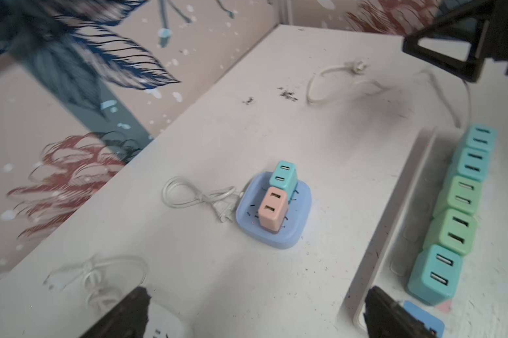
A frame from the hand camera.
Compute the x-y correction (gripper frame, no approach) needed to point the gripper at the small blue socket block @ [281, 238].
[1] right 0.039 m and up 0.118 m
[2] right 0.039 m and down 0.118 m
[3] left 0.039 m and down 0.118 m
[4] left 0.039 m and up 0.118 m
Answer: 2
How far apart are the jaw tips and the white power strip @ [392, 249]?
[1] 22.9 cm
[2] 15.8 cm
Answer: 1
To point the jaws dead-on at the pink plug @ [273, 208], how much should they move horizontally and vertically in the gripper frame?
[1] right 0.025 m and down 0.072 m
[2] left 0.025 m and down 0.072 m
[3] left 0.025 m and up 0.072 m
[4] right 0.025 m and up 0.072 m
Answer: 1
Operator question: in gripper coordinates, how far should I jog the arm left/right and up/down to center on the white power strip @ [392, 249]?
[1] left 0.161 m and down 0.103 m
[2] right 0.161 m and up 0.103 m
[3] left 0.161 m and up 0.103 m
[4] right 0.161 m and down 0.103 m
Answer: 4
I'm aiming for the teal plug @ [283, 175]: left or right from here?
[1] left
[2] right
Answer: 2
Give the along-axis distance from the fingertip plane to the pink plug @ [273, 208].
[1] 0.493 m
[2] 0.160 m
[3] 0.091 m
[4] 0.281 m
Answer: 2
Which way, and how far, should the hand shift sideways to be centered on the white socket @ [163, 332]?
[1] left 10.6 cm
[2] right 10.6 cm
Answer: 1
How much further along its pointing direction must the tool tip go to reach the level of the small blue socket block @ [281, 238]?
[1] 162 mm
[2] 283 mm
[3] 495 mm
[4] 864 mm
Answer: 1
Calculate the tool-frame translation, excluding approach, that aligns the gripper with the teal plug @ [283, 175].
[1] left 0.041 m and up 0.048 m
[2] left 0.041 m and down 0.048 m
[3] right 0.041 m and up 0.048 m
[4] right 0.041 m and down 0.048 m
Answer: 4
